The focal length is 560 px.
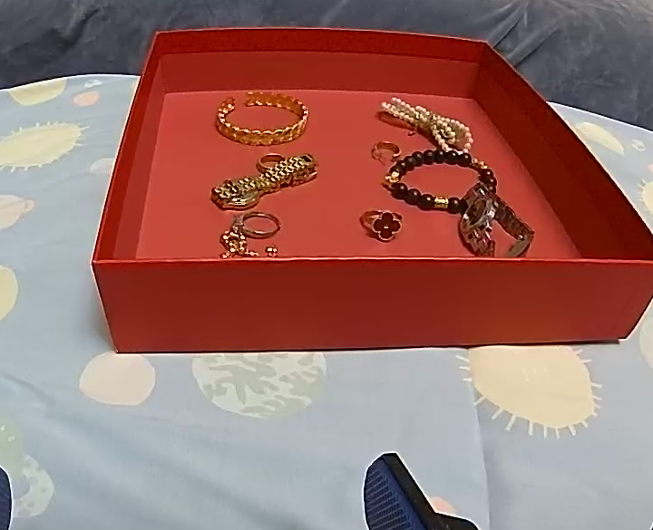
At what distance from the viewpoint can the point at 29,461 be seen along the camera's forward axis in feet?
0.550

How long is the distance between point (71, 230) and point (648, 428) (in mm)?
292

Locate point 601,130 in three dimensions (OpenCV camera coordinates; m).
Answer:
(0.238, -0.115, 0.428)

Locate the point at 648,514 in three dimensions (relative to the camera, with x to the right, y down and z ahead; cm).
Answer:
(13.6, 9.1, 18.3)

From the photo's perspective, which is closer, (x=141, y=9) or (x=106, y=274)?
(x=106, y=274)

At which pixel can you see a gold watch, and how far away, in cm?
(265,179), 29.8 cm

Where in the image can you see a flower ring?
(383, 225)

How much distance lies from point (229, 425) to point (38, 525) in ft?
0.250

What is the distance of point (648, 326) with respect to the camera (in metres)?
0.262

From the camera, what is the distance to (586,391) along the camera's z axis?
0.742ft

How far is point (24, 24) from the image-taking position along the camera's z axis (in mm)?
712

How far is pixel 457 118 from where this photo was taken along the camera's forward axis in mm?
387

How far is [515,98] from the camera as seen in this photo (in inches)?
13.80

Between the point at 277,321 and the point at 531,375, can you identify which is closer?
the point at 277,321

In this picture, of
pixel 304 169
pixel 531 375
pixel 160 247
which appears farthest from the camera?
pixel 304 169

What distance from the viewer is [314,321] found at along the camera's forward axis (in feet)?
0.688

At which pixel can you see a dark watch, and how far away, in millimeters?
(492, 223), 300 millimeters

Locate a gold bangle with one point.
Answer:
[262, 119]

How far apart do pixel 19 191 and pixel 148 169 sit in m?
0.076

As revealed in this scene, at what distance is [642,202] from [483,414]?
9.54 inches

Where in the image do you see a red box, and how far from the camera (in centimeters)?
(378, 304), 20.8 centimeters

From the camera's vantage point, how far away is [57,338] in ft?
0.690

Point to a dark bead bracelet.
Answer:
[437,178]
